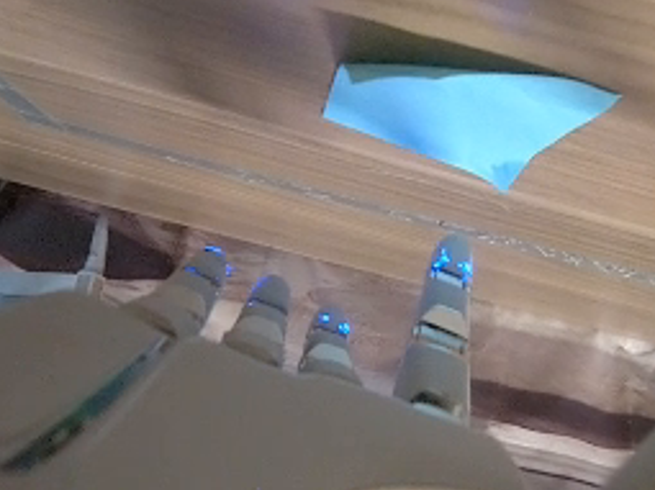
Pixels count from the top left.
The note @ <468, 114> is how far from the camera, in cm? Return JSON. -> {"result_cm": 17.5}
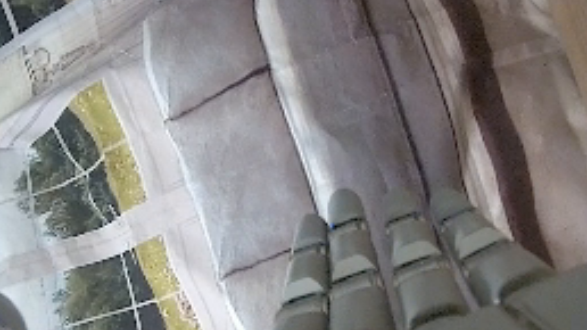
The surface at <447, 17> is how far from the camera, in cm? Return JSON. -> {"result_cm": 57.4}
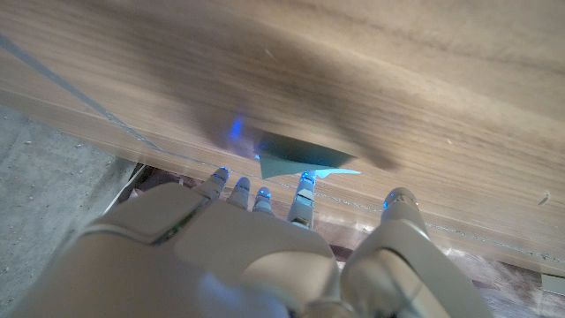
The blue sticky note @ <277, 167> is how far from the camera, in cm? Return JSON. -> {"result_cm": 16.0}
